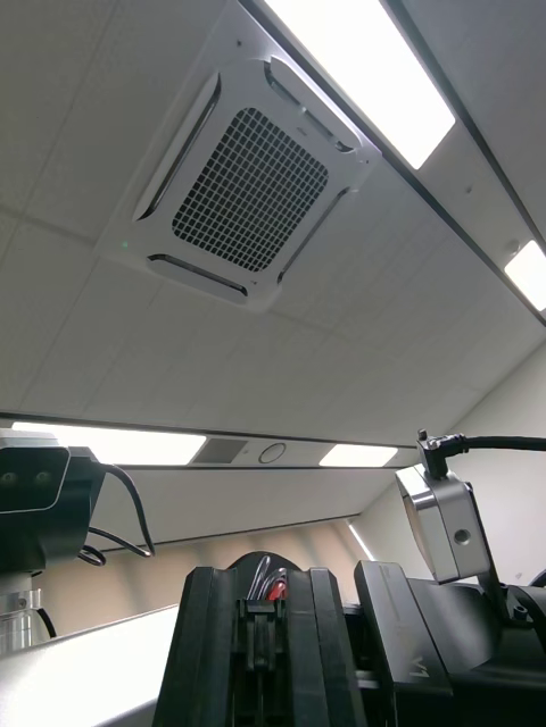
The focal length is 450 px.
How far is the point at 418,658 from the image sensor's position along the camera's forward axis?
175mm

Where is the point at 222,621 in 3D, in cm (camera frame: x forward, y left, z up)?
(8.9, 0.9, -5.2)

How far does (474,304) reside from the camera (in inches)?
129.34

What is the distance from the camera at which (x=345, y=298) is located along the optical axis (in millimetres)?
2445

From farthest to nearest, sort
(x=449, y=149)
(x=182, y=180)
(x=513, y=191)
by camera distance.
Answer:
(x=513, y=191) > (x=449, y=149) > (x=182, y=180)

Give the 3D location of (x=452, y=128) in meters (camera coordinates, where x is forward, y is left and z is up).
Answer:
(2.015, -0.843, 1.075)

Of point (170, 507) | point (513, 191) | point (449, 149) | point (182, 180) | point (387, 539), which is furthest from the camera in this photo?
point (387, 539)

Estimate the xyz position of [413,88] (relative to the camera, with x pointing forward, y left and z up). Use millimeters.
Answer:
(1762, -584, 1105)

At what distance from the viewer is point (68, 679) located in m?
0.224

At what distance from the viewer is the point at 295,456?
3.493m

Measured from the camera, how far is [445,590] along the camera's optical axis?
0.720 ft

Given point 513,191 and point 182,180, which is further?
point 513,191

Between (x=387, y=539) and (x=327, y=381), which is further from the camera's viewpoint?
(x=387, y=539)

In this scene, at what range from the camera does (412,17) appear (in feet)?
5.159

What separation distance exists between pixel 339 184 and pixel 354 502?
12.981ft

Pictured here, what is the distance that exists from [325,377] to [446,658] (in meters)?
2.751

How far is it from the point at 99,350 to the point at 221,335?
1.860 feet

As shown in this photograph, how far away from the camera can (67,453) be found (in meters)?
0.262

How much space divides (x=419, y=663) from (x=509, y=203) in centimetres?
302.5

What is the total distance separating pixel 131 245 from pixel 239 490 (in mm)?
2336

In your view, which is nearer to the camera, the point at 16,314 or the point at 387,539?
the point at 16,314

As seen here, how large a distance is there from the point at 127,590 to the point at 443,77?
346.3 cm

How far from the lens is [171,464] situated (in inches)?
106.50
